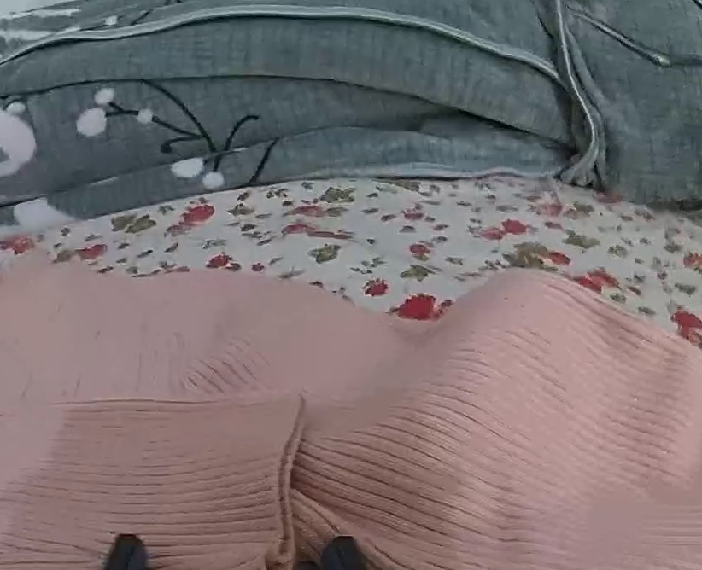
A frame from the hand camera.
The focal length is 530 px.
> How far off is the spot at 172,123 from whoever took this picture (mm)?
About 349 mm.
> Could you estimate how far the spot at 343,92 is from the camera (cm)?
Maybe 37 cm.
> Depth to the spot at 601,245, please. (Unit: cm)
About 31 cm from the camera.
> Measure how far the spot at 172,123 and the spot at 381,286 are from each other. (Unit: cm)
approx 20 cm
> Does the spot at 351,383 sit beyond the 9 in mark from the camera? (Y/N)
N
